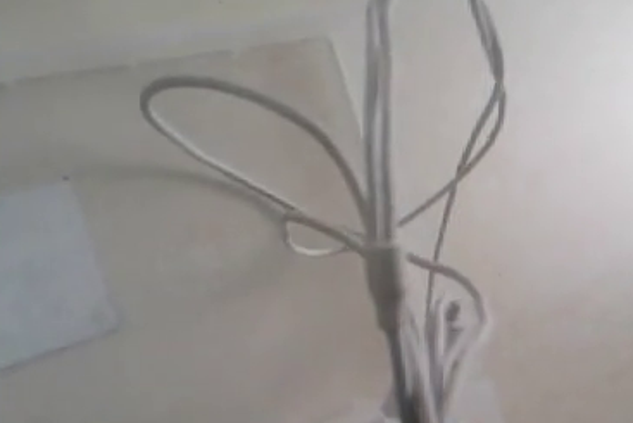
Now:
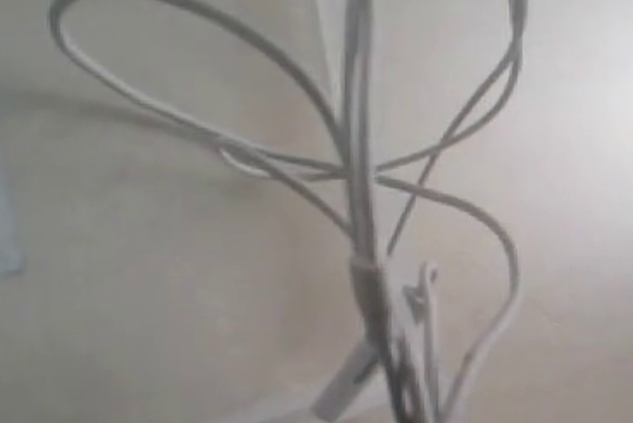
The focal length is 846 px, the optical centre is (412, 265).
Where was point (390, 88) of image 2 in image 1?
[413, 131]
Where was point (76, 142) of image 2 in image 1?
[151, 213]
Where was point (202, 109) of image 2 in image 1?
[252, 171]
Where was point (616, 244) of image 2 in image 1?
out of view
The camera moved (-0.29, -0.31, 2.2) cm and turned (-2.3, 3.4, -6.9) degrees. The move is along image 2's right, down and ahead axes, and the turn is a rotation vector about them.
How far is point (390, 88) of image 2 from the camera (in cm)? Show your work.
Match in image 1: (413, 131)
Lens distortion: small
With the camera's turn undone = (413, 131) rotated by (2.3, -3.4, 6.9) degrees = (381, 94)
Parallax in x = 381 - 390 = -9 px, too small to triangulate
Depth by eye: about 20.2 cm
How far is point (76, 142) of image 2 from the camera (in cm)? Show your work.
Match in image 1: (151, 213)
Lens distortion: small
With the camera's turn undone = (151, 213) rotated by (2.3, -3.4, 6.9) degrees = (104, 143)
Parallax in x = 104 - 76 = 28 px
Pixels from centre = 104 - 412 = -308 px
Depth = (focal length * move right - pixels from centre * move ahead) / parallax = (846 * (-0.29) - (-308) * 2.2) / 28 = (-245.34 - (-677.6)) / 28 = 432.26 / 28 = 15.4 cm
